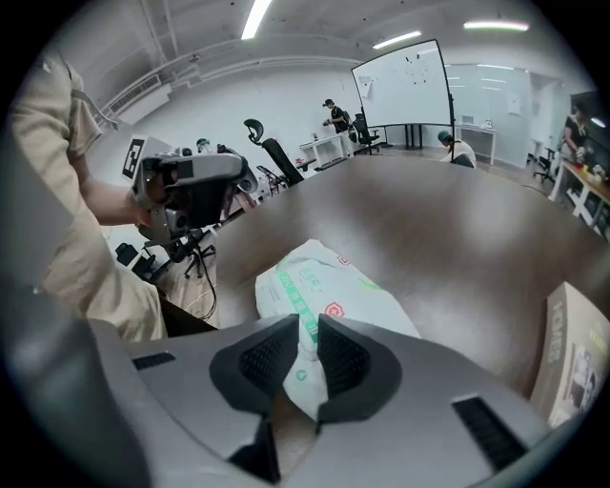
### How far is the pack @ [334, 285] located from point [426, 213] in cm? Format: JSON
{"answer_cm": 23.7}

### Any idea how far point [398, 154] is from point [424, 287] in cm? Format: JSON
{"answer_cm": 422.9}

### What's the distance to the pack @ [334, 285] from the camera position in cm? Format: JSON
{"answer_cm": 14.3}

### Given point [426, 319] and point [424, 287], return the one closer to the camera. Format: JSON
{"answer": "point [426, 319]"}

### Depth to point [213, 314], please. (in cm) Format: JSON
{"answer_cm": 118.3}

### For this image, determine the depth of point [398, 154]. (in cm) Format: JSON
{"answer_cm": 294.3}

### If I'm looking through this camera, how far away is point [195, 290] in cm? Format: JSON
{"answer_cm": 154.0}

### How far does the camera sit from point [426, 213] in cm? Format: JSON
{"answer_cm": 22.5}

